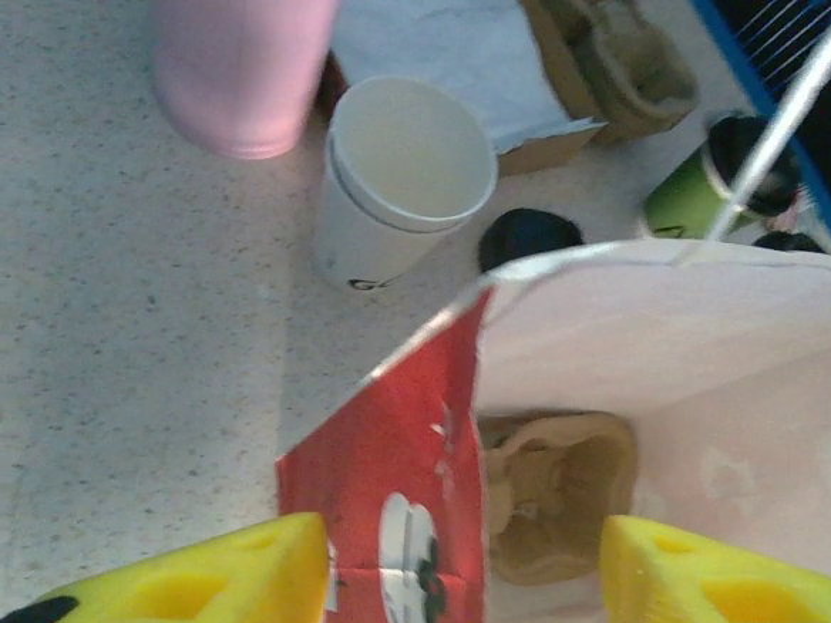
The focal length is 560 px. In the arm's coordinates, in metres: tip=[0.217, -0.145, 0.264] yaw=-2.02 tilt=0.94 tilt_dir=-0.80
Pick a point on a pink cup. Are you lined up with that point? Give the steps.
Pink cup: pixel (242, 71)
Going straight down, the gripper lands at: (269, 559)
Gap right in the image ≈ -0.060 m
Gap up in the image ≈ 0.251 m
Image right, in the arm's axes = (cos(yaw), sin(yaw)) = (cos(-2.02), sin(-2.02)) = (-0.434, -0.901)
Image up, in the arm's axes = (-sin(yaw), cos(yaw)) = (0.901, -0.434)
Move = gap right × image right + gap up × image up = -0.060 × (-0.434, -0.901) + 0.251 × (0.901, -0.434) = (0.252, -0.055) m
Goal = tip + move = (0.217, -0.145) + (0.252, -0.055) = (0.469, -0.200) m
Distance to move = √(0.252² + (-0.055)²) = 0.258 m
Lined up (within 0.02 m)? 0.258 ≥ 0.02, so no
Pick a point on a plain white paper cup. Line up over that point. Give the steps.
Plain white paper cup: pixel (392, 185)
Going straight down, the gripper lands at: (269, 559)
Gap right in the image ≈ 0.037 m
Gap up in the image ≈ 0.220 m
Image right, in the arm's axes = (cos(yaw), sin(yaw)) = (cos(-2.02), sin(-2.02)) = (-0.434, -0.901)
Image up, in the arm's axes = (-sin(yaw), cos(yaw)) = (0.901, -0.434)
Move = gap right × image right + gap up × image up = 0.037 × (-0.434, -0.901) + 0.220 × (0.901, -0.434) = (0.182, -0.129) m
Goal = tip + move = (0.217, -0.145) + (0.182, -0.129) = (0.399, -0.274) m
Distance to move = √(0.182² + (-0.129)²) = 0.223 m
Lined up before the move (within 0.02 m)? 0.223 ≥ 0.02, so no
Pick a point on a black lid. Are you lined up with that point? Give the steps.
Black lid: pixel (530, 235)
Going straight down, the gripper lands at: (269, 559)
Gap right in the image ≈ 0.154 m
Gap up in the image ≈ 0.231 m
Image right, in the arm's axes = (cos(yaw), sin(yaw)) = (cos(-2.02), sin(-2.02)) = (-0.434, -0.901)
Image up, in the arm's axes = (-sin(yaw), cos(yaw)) = (0.901, -0.434)
Move = gap right × image right + gap up × image up = 0.154 × (-0.434, -0.901) + 0.231 × (0.901, -0.434) = (0.141, -0.239) m
Goal = tip + move = (0.217, -0.145) + (0.141, -0.239) = (0.358, -0.384) m
Distance to move = √(0.141² + (-0.239)²) = 0.277 m
Lined up (within 0.02 m)? 0.277 ≥ 0.02, so no
